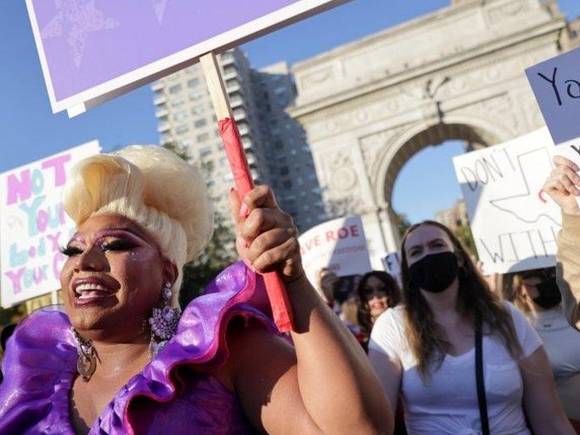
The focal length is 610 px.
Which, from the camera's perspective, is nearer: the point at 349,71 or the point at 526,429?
the point at 526,429

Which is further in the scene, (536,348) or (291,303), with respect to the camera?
(536,348)

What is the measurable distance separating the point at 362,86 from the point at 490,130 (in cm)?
468

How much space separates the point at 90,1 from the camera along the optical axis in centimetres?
141

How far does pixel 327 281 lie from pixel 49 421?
4.95m

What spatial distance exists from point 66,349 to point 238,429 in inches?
26.9

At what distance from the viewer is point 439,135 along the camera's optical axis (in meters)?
23.5

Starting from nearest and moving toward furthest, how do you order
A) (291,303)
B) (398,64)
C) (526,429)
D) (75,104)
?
1. (291,303)
2. (75,104)
3. (526,429)
4. (398,64)

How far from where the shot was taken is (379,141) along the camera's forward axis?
22.6 m

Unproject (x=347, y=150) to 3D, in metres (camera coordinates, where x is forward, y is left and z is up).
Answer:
(22.78, -2.12, 2.46)

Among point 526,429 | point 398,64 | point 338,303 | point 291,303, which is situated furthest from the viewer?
point 398,64

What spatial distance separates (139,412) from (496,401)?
1.43 metres

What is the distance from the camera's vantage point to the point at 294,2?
1173mm

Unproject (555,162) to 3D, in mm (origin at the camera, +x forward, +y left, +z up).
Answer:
(2077, -884, 185)

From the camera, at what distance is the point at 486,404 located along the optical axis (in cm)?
221

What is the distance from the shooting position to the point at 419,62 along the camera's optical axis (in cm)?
2196

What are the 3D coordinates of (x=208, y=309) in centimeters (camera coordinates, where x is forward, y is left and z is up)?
(133, 18, -20)

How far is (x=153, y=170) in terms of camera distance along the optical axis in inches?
64.6

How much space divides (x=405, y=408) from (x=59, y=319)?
1.37m

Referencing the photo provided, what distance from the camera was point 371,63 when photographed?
2264cm

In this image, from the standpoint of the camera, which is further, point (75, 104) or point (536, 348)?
point (536, 348)

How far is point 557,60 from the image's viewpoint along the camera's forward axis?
2.25 m

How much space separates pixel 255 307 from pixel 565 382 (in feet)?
7.61
